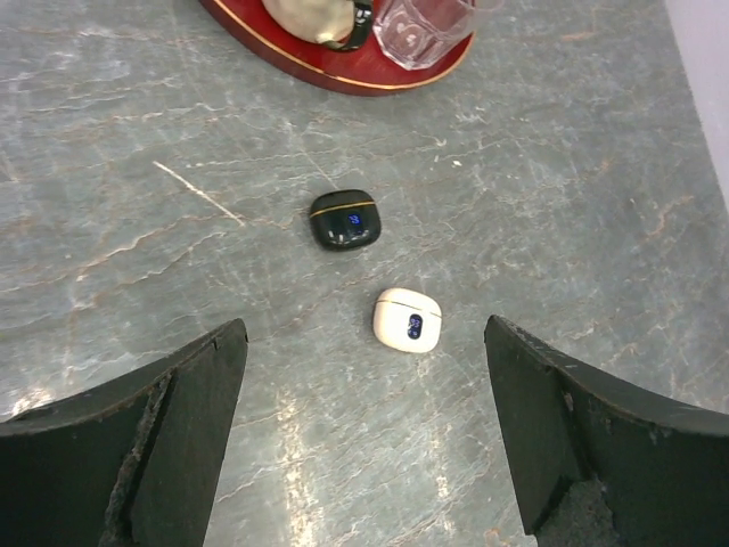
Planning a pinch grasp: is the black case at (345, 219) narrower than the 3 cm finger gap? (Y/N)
N.
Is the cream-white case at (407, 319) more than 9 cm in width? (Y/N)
N.
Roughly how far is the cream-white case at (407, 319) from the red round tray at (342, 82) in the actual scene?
roughly 19.1 cm
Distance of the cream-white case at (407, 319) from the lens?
Depth: 32.4 cm.
